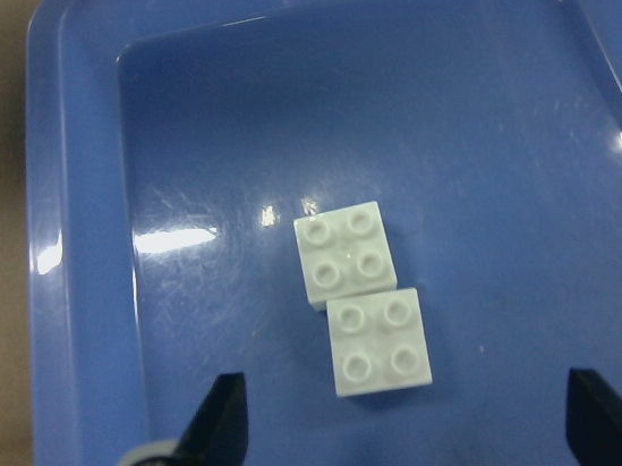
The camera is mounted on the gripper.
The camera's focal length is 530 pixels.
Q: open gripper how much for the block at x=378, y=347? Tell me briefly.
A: My estimate is 3.2cm.
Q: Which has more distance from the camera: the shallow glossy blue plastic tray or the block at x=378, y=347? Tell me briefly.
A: The shallow glossy blue plastic tray is more distant.
